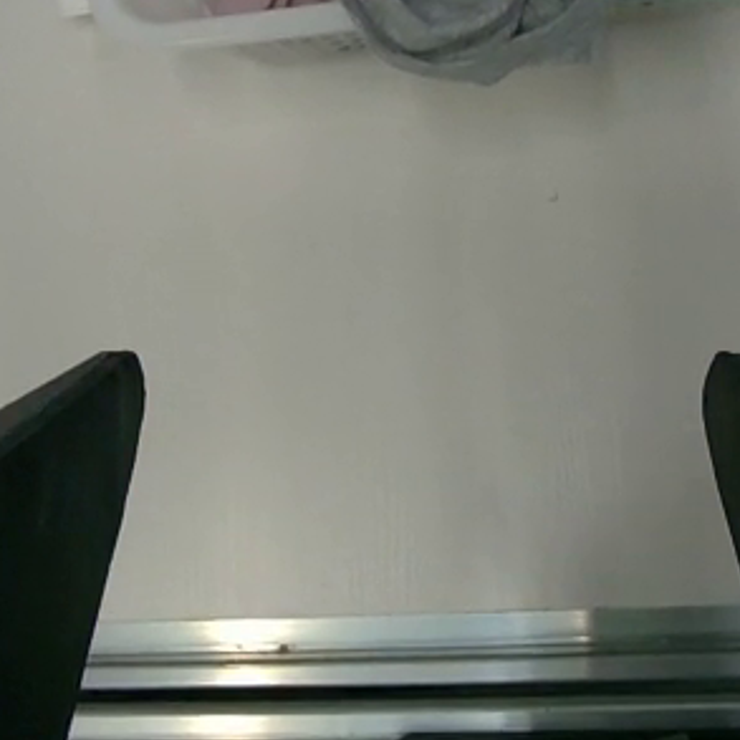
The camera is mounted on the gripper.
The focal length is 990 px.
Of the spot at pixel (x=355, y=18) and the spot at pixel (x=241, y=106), the spot at pixel (x=241, y=106) is lower.
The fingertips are 31.2 cm off the table.
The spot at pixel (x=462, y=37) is 12.2 cm above the table.
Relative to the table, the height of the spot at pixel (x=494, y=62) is 11.3 cm.
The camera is 45.8 cm above the table.
